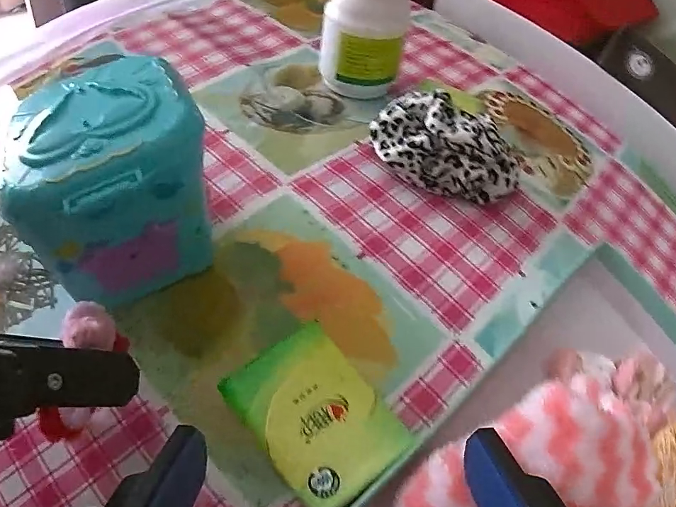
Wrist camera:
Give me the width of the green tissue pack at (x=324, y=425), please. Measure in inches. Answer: About 2.4 in across.
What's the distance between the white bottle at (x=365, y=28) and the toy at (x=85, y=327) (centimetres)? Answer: Roughly 23.2 cm in a straight line.
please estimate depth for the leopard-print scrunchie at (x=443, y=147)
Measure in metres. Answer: It's about 0.220 m away.
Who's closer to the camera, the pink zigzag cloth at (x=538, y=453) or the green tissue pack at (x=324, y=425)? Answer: The pink zigzag cloth is closer to the camera.
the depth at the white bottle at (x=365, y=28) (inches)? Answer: Roughly 9.0 in from the viewpoint.
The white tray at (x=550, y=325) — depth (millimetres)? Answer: Depth: 204 mm.
